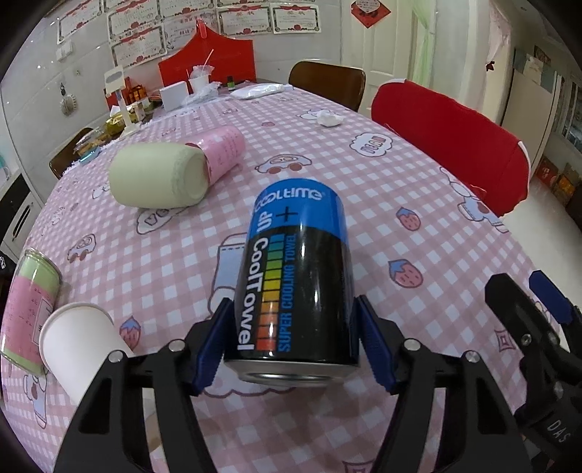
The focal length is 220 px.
Operator: In this frame rotated by 180 degrees, is the can-shaped cup to the right or left of the pale green cylinder seen at (158, 176)?
Options: right | left
Robot: left
Operator: Is it wrong to say that the crumpled tissue sits right of the pink cylinder seen at (224, 144) from the camera's point of view?
Options: no | yes
Robot: no
Operator: Which direction, left or right as seen in the image, should the pale green cylinder seen at (158, 176) be nudged to get it closer to the crumpled tissue?
Options: left | right
Robot: right
Operator: By the rule that equal-sized things look smaller with distance, which of two equal-sized objects at these positions would seem largest, the pink cylinder seen at (224, 144) or the crumpled tissue?
Options: the pink cylinder | the crumpled tissue
Robot: the pink cylinder
Operator: If a point cloud filter discards everything beyond a cutoff distance, which of the can-shaped cup or the crumpled tissue could survive while the other is cut?
Options: the can-shaped cup | the crumpled tissue
Robot: the can-shaped cup
Operator: If this image were a map with north pointing up, which of the can-shaped cup or the crumpled tissue would lie further north?
Options: the can-shaped cup | the crumpled tissue
Robot: the crumpled tissue
